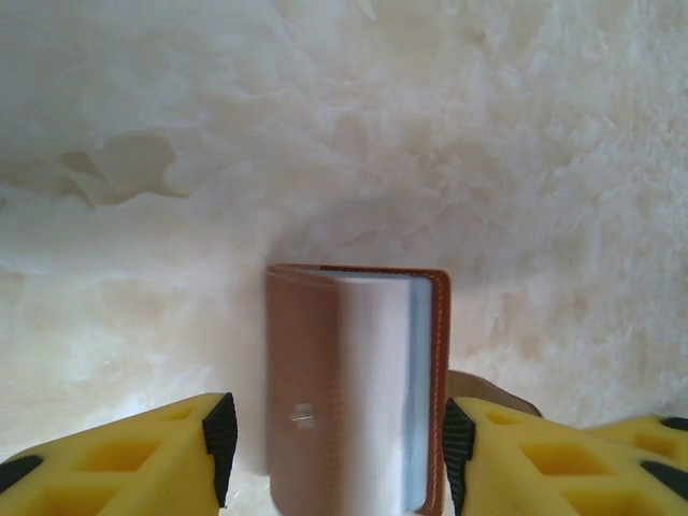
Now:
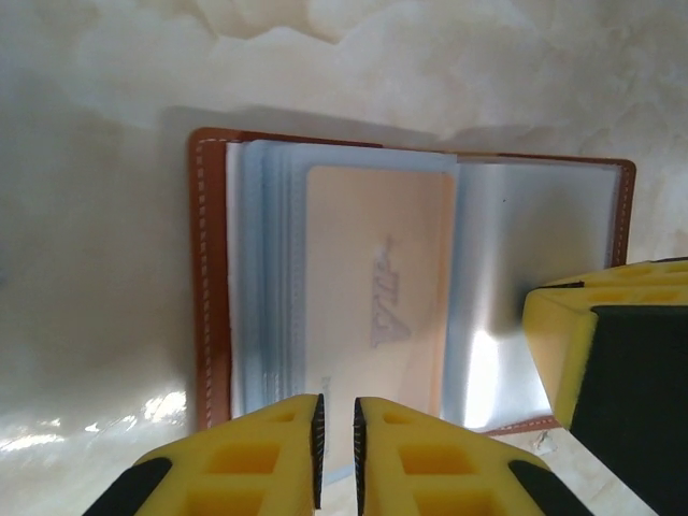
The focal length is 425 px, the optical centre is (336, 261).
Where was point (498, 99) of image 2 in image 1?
[325, 217]
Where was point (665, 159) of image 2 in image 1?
[483, 241]
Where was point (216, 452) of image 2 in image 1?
on the gripper
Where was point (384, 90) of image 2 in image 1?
[228, 224]
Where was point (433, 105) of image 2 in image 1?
[270, 229]
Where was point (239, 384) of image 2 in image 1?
hidden
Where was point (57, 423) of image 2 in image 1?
out of view
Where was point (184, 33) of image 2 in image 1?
[69, 207]
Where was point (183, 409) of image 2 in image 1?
hidden
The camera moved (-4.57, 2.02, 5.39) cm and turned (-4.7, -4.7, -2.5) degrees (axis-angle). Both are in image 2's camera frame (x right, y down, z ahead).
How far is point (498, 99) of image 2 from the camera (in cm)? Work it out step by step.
Match in image 1: (325, 217)
Lens distortion: small
Corrected for the turn = (325, 217) rotated by (4.7, 4.7, 2.5) degrees = (363, 182)
Parallax in x = 363 - 498 = -135 px
Pixels from centre = 363 - 336 = 27 px
Depth = (focal length · move right - pixels from centre · move ahead) / parallax = (425 · (-4.57) - 27 · 5.39) / (-135) = (-1942.25 - 145.53) / (-135) = -2087.78 / (-135) = 15.5 cm
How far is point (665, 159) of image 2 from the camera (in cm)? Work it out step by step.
Match in image 1: (483, 241)
Lens distortion: small
Corrected for the turn = (483, 241) rotated by (4.7, 4.7, 2.5) degrees = (526, 212)
Parallax in x = 526 - 665 = -139 px
Pixels from centre = 526 - 336 = 190 px
Depth = (focal length · move right - pixels from centre · move ahead) / parallax = (425 · (-4.57) - 190 · 5.39) / (-139) = (-1942.25 - 1024.1) / (-139) = -2966.35 / (-139) = 21.3 cm
